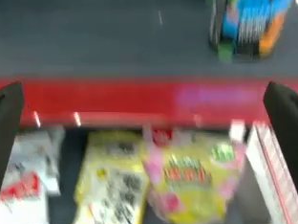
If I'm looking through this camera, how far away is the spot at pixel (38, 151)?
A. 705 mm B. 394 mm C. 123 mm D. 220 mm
A.
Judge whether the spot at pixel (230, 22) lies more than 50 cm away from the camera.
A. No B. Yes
A.
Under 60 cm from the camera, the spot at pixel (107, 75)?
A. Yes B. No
A.
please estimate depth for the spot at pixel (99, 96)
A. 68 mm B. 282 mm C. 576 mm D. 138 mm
B.
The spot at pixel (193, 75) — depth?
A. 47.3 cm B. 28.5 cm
B.
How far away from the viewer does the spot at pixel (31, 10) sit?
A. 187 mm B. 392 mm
B.
